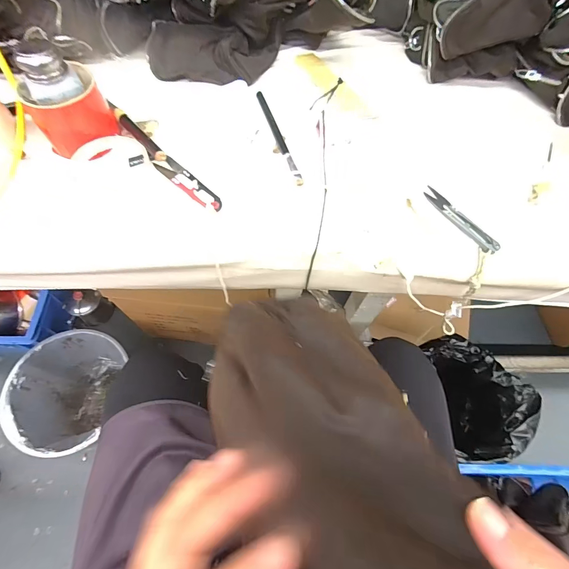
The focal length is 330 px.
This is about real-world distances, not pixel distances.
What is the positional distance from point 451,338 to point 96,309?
105.5cm

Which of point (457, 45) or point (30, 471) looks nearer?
point (457, 45)

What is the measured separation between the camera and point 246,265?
35.0 centimetres

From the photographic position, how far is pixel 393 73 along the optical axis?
49.7cm

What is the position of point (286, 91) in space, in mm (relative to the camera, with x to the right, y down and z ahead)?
(3, -258, 441)

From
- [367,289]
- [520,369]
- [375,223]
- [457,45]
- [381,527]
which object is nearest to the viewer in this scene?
[381,527]

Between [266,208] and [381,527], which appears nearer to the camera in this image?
[381,527]

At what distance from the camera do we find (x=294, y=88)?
450 mm

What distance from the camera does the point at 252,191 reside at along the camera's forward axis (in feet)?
1.202

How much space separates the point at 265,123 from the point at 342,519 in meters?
0.407

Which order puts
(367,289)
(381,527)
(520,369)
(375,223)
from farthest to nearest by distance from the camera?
(520,369), (367,289), (375,223), (381,527)

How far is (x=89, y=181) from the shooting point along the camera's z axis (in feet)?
1.214

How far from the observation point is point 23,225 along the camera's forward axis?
14.17 inches

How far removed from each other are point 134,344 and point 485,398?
110.6 centimetres

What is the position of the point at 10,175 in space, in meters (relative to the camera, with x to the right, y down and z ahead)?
(-0.307, -0.121, 0.369)

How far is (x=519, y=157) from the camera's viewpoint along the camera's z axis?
1.420 ft

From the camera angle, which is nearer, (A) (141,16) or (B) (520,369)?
(A) (141,16)

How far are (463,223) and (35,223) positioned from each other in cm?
46.9

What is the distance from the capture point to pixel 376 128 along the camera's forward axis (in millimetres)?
419

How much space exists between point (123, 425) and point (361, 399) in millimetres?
325

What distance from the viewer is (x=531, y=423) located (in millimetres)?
717

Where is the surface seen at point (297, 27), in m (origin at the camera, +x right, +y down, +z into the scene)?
(0.018, -0.371, 0.476)

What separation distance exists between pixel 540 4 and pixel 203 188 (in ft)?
1.587
